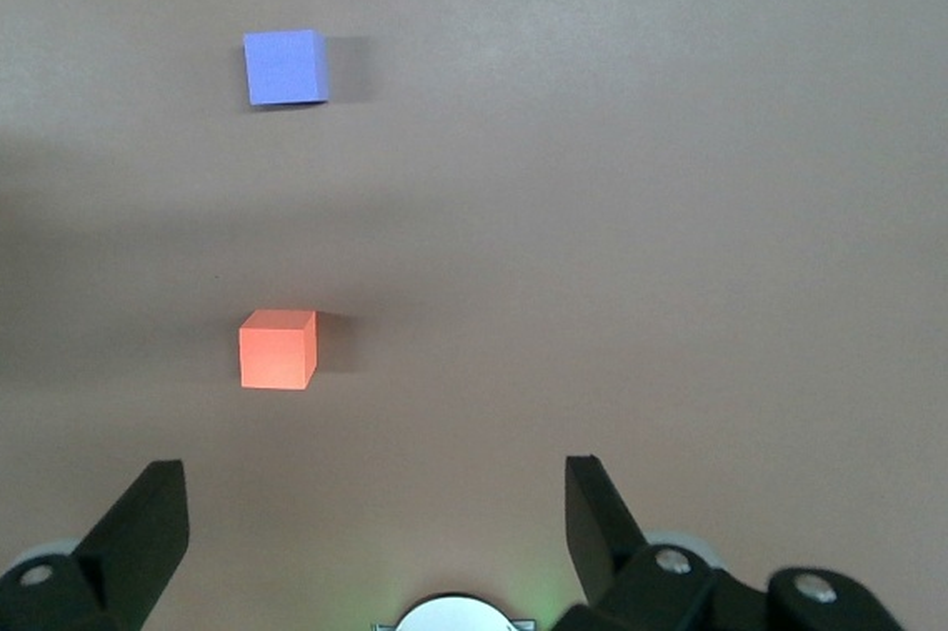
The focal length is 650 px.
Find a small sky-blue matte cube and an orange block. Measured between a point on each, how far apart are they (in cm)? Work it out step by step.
Small sky-blue matte cube: at (287, 60), depth ≈ 54.9 cm
Orange block: at (279, 352), depth ≈ 60.3 cm
Offset across the image ≈ 25.9 cm
Depth offset = 60.3 - 54.9 = 5.4 cm
Total distance = √(offset across the image² + depth offset²) = √(25.9² + 5.4²) = 26.5 cm
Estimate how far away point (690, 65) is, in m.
0.595
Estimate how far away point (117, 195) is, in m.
0.645
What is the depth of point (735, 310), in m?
0.645
